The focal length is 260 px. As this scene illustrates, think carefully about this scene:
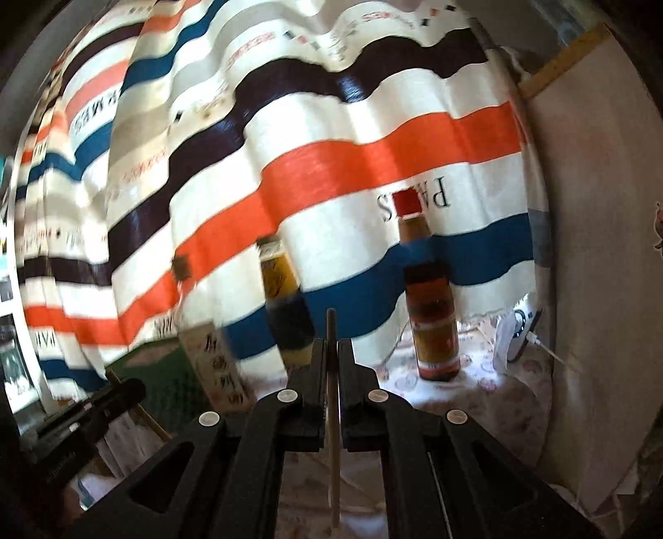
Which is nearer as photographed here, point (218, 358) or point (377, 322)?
point (377, 322)

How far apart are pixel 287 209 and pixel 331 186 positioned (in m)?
0.05

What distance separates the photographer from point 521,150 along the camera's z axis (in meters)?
0.20

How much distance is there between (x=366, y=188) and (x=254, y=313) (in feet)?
0.73

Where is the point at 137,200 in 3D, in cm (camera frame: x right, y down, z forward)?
(-31.3, -12.9, 30.8)

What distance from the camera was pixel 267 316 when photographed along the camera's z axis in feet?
1.05

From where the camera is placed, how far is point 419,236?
0.958 ft

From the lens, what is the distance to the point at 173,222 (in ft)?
1.04

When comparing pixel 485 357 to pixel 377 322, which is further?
pixel 485 357

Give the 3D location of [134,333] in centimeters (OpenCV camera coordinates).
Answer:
(-38.4, 10.5, 37.7)

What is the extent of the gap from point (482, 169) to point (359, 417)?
30.3cm

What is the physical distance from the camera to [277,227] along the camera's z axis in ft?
0.98

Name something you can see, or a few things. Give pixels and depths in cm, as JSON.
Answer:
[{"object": "white plug", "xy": [532, 338], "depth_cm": 24.9}]

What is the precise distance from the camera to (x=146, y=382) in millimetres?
279

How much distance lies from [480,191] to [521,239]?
0.09 m

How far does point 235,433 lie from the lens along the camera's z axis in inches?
2.40

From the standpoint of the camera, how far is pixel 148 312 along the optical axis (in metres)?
0.38

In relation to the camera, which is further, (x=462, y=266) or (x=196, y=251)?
(x=196, y=251)
